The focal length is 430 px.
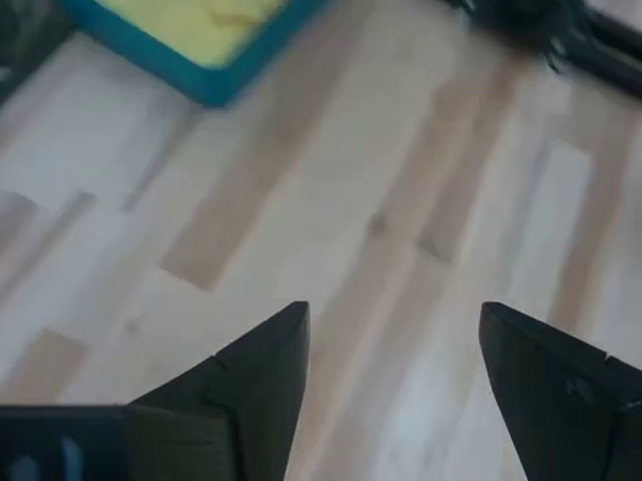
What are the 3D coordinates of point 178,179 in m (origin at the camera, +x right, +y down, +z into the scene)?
(-0.119, -0.051, 0.377)

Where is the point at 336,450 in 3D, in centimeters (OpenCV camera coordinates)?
(1.2, 15.4, 31.5)

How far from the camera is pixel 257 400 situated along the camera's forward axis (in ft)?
0.221

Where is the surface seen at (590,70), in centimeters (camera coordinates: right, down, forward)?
(30.1, -19.1, 46.0)

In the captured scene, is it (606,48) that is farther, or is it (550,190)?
(606,48)

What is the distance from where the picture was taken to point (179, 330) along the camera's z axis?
0.335 meters

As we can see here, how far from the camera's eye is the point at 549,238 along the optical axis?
0.389m

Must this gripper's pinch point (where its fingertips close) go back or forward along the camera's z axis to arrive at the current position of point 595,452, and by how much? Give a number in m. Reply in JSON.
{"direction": "back", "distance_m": 0.047}

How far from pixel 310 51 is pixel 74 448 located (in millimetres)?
450

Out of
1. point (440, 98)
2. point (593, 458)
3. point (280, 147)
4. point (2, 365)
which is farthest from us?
point (440, 98)

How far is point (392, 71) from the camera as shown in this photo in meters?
0.438

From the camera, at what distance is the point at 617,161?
428mm

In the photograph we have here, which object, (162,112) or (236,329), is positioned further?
(162,112)

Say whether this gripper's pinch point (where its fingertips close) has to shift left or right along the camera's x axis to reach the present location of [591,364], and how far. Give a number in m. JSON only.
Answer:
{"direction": "right", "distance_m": 0.025}

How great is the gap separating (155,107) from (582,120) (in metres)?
0.427

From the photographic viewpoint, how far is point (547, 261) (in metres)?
0.382

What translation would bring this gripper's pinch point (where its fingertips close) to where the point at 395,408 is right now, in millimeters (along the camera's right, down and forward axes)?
(38, 109, 220)

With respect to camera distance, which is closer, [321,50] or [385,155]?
[385,155]

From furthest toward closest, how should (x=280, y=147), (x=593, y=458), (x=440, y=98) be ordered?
1. (x=440, y=98)
2. (x=280, y=147)
3. (x=593, y=458)

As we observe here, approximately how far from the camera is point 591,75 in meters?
0.463

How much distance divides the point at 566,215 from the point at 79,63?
18.59 inches

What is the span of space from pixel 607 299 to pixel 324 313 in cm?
25.9

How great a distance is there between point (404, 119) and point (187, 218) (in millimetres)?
222

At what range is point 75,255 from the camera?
0.348 metres

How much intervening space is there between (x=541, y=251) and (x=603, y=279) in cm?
6.5

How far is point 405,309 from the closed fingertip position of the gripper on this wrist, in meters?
0.256

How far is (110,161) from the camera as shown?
37.7 centimetres
